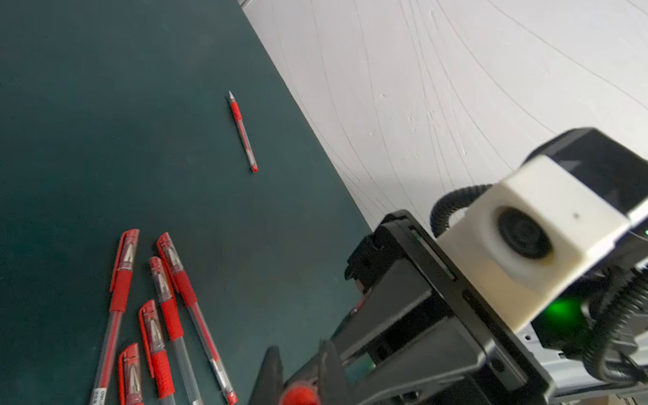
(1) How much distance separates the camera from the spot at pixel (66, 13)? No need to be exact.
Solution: 30 cm.
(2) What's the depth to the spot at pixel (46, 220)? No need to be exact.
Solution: 21 cm.
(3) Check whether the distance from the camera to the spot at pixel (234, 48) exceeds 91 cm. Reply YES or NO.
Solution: NO.
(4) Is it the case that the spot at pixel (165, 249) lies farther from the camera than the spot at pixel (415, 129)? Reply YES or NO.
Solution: NO.
